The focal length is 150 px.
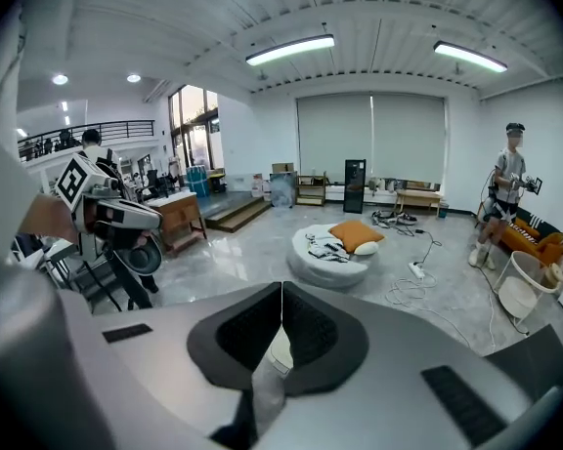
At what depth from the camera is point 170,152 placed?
5.460m

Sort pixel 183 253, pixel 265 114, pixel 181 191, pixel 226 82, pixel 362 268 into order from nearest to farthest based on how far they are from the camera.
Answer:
pixel 362 268 < pixel 183 253 < pixel 226 82 < pixel 265 114 < pixel 181 191

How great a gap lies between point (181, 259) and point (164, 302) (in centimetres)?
73.5

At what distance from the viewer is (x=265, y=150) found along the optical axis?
3.563 metres

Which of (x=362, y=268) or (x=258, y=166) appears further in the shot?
(x=258, y=166)

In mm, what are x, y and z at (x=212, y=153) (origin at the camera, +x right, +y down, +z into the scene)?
(-2518, -2555, 4763)

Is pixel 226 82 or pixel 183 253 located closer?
pixel 183 253

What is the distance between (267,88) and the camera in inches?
106.67

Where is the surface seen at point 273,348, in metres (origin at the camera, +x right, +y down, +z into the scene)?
(-0.057, 0.814, 0.827)

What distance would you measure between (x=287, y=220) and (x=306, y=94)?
9.631ft

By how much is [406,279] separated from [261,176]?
3602mm

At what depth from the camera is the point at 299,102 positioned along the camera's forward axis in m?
2.906

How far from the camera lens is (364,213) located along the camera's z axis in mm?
2725

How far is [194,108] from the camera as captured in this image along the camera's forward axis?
4276 millimetres

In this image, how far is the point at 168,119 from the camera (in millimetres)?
4812

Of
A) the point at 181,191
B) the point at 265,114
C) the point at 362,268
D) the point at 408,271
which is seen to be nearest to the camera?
the point at 362,268

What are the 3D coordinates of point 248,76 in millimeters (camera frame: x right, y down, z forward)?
(-680, -2961, 2133)

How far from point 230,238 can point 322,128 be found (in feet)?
10.179

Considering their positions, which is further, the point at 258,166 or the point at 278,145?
the point at 258,166

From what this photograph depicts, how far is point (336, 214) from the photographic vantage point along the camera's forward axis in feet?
9.174

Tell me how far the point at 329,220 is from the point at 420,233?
153.5cm

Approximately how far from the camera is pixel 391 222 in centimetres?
216.4

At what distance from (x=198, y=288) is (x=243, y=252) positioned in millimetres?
717
